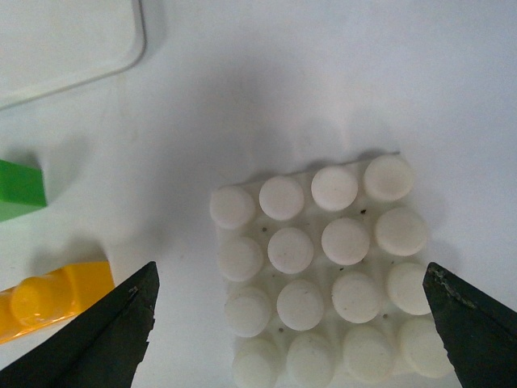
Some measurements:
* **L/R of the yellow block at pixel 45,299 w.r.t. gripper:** Left.
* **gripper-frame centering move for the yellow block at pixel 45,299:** Left by 5.0 in and down by 2.7 in.
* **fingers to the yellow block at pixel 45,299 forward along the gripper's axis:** 2.0 in.
